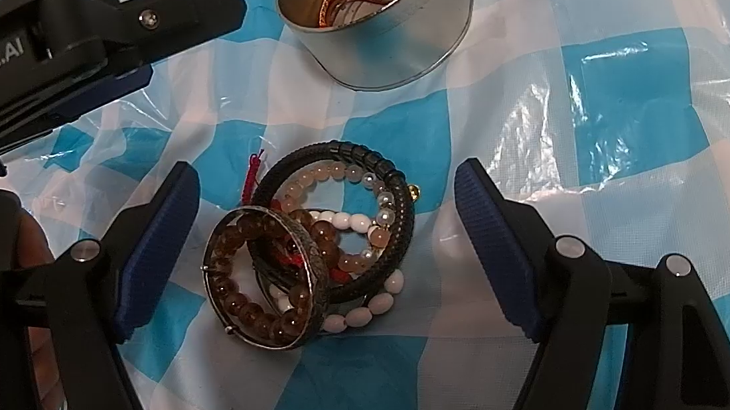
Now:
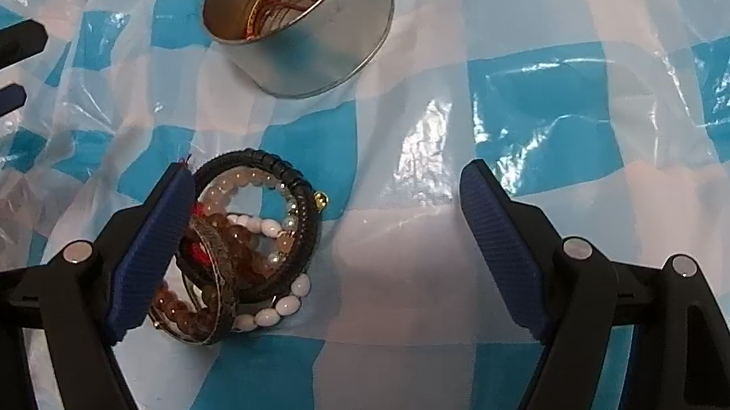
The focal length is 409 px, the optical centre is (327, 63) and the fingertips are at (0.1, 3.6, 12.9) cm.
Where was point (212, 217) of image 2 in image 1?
[294, 213]
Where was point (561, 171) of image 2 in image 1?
[655, 152]
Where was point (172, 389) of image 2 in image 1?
[248, 398]
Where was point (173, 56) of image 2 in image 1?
[241, 49]
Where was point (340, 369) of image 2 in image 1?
[448, 366]
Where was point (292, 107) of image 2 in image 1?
[375, 99]
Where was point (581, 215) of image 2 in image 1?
[676, 193]
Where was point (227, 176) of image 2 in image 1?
[307, 171]
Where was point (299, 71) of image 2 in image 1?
[382, 62]
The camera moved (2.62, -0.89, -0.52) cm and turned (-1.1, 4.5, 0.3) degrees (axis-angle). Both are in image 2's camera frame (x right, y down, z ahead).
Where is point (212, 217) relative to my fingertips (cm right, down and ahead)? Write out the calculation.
Same point in image 1: (294, 213)
Lens distortion: too large to triangulate
Depth ≈ 17.6 cm
Right of the camera ≈ -5.4 cm
Down from the camera ≈ 7.2 cm
From the fingertips = (right, down, depth) − fingertips = (-5.4, 7.2, 17.6) − (0.1, 3.6, 12.9) = (-5.5, 3.6, 4.7) cm
If I closed now, would that point be between the fingertips? no
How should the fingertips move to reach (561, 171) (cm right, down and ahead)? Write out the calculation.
Same point in image 1: (655, 152)
Lens distortion: too large to triangulate
Depth ≈ 12.5 cm
Right of the camera ≈ 8.3 cm
Down from the camera ≈ 3.8 cm
From the fingertips = (right, down, depth) − fingertips = (8.3, 3.8, 12.5) − (0.1, 3.6, 12.9) = (8.2, 0.2, -0.4) cm
If I closed now, would that point be between the fingertips? no
